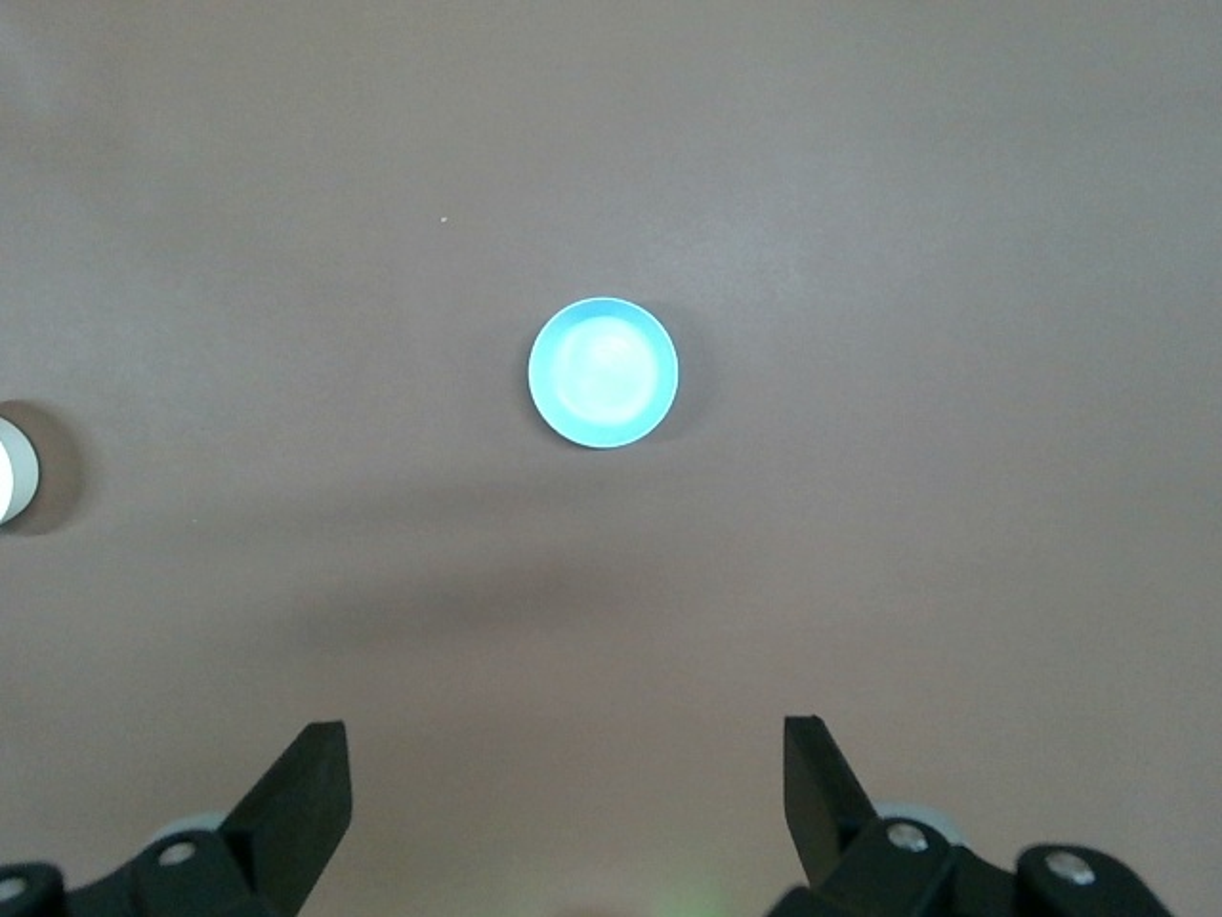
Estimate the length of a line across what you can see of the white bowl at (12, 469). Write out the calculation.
Actual size: about 7.4 cm
Edges: (20, 428), (20, 514)
Apparent size = 514 - 428 = 86 px
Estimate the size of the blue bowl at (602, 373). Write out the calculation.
Actual size: about 12.4 cm
Edges: (527, 372), (678, 372)
Apparent size = 678 - 527 = 151 px
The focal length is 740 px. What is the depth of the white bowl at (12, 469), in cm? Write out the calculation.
Distance from the camera = focal length * actual size / apparent size = 740 * 7.4 / 86 = 63.7 cm
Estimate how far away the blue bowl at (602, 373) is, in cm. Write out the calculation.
Distance from the camera = focal length * actual size / apparent size = 740 * 12.4 / 151 = 60.8 cm
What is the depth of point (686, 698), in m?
0.676
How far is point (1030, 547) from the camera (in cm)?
65.3
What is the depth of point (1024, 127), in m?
0.604
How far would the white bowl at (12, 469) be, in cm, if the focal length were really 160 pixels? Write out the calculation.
Distance from the camera = focal length * actual size / apparent size = 160 * 7.4 / 86 = 13.8 cm
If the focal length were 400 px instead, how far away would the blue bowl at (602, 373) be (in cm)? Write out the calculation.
Distance from the camera = focal length * actual size / apparent size = 400 * 12.4 / 151 = 32.8 cm
